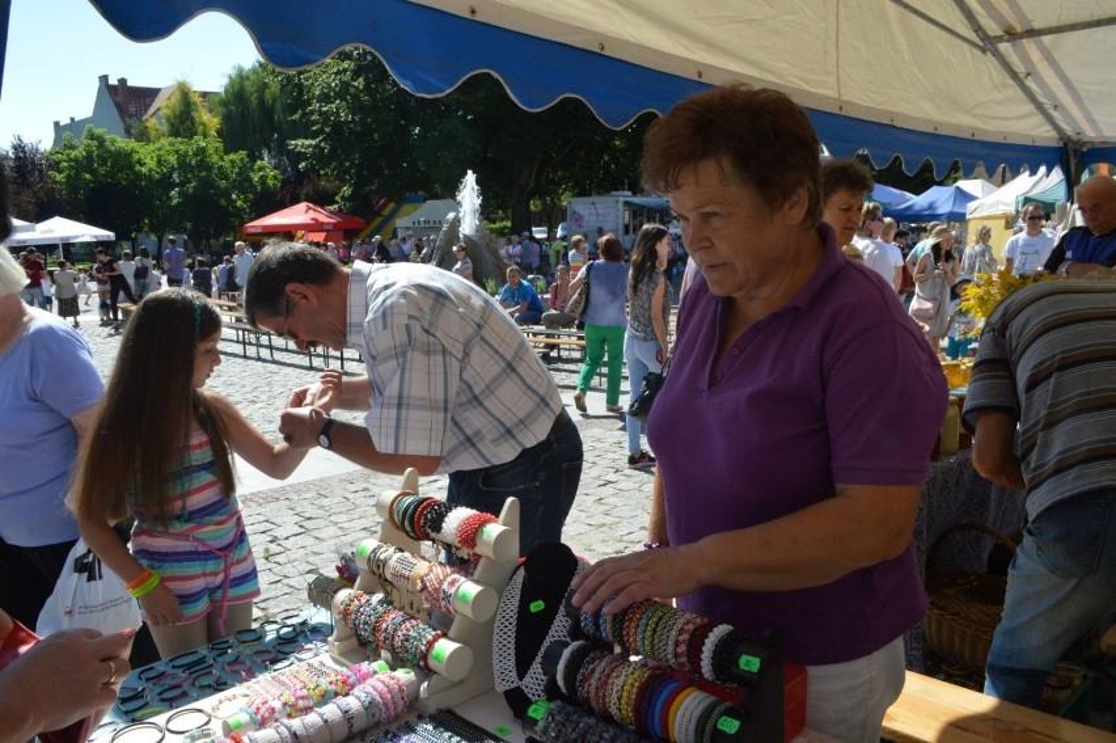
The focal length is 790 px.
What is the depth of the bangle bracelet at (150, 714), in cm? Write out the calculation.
Endpoints: (135, 718), (163, 706)
Actual size ~ 6.7 cm
Size in pixels = sqrt((163 - 135)**2 + (718 - 706)**2) = 30 px
Distance from the camera = focal length * actual size / size in pixels = 790 * 6.7 / 30 = 176.4 cm
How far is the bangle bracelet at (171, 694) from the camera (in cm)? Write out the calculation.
Endpoints: (158, 701), (186, 688)
Actual size ~ 6.8 cm
Size in pixels = sqrt((186 - 158)**2 + (701 - 688)**2) = 31 px
Distance from the camera = focal length * actual size / size in pixels = 790 * 6.8 / 31 = 173.3 cm
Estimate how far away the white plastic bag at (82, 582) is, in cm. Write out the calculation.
Endpoints: (37, 620), (142, 619)
Actual size ~ 29.1 cm
Size in pixels = sqrt((142 - 37)**2 + (620 - 619)**2) = 105 px
Distance from the camera = focal length * actual size / size in pixels = 790 * 29.1 / 105 = 218.9 cm
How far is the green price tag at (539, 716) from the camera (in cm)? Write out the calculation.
Endpoints: (541, 700), (531, 731)
Actual size ~ 5.5 cm
Size in pixels = sqrt((541 - 531)**2 + (731 - 700)**2) = 33 px
Distance from the camera = focal length * actual size / size in pixels = 790 * 5.5 / 33 = 131.7 cm
